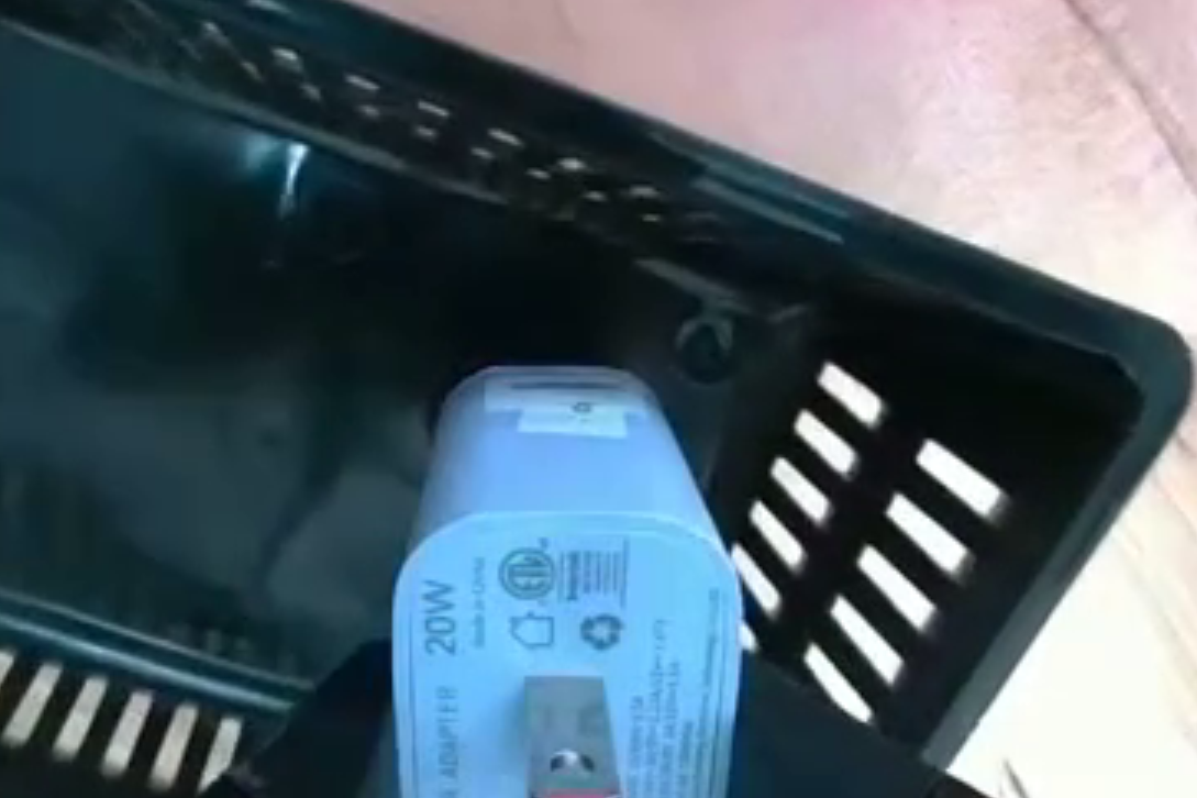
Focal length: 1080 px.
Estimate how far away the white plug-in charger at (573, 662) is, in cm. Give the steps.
True size ≈ 2.8 cm
Edges: (394, 662), (740, 662)
Size in the image = 740 - 394 = 346 px
Distance = focal length · true size / size in the image = 1080 · 2.8 / 346 = 8.7 cm
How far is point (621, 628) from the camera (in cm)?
8.6
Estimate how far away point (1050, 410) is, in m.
0.10
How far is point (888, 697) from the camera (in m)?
0.12
